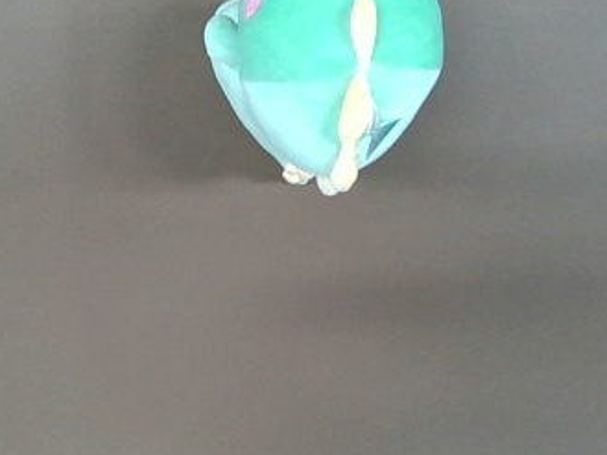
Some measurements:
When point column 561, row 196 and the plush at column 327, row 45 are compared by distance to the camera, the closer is the plush at column 327, row 45.
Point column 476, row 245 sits 57 cm from the camera.
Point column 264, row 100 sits 36 cm from the camera.
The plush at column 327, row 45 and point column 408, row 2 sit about 4 cm from each other.
